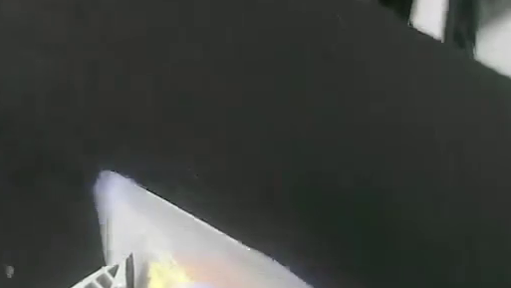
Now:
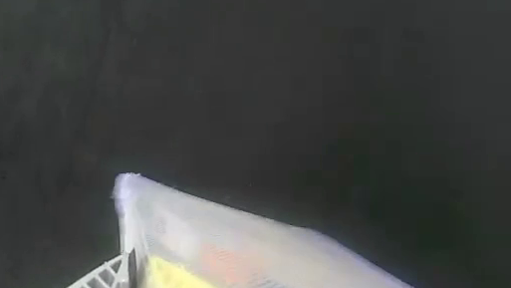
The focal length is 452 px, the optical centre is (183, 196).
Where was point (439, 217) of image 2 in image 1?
[350, 225]
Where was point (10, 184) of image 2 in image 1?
[3, 174]
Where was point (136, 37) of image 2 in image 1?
[117, 70]
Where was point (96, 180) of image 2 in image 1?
[76, 176]
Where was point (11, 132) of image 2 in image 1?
[9, 132]
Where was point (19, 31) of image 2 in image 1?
[24, 57]
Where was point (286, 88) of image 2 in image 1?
[231, 117]
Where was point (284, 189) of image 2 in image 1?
[229, 195]
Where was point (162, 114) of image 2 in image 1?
[134, 128]
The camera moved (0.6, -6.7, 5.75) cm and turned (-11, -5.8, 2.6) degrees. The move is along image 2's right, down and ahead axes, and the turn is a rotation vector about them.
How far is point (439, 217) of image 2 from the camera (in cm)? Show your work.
In image 1: (350, 225)
Lens distortion: small
Corrected for the turn = (350, 225) rotated by (11, 5.8, -2.6) degrees = (405, 128)
Disparity in y = 128 − 217 = -89 px
Pixels from centre = 128 − 196 = -68 px
Depth = (focal length × move down − pixels from centre × move ahead) ÷ disparity = (452 × (-6.7) − (-68) × 5.75) ÷ (-89) = (-3028.4 − (-391)) ÷ (-89) = -2637.4 ÷ (-89) = 29.6 cm
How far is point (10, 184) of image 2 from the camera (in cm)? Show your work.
In image 1: (3, 174)
Lens distortion: small
Corrected for the turn = (3, 174) rotated by (11, 5.8, -2.6) degrees = (48, 95)
Disparity in y = 95 − 184 = -89 px
Pixels from centre = 95 − 196 = -101 px
Depth = (focal length × move down − pixels from centre × move ahead) ÷ disparity = (452 × (-6.7) − (-101) × 5.75) ÷ (-89) = (-3028.4 − (-580.75)) ÷ (-89) = -2447.65 ÷ (-89) = 27.5 cm
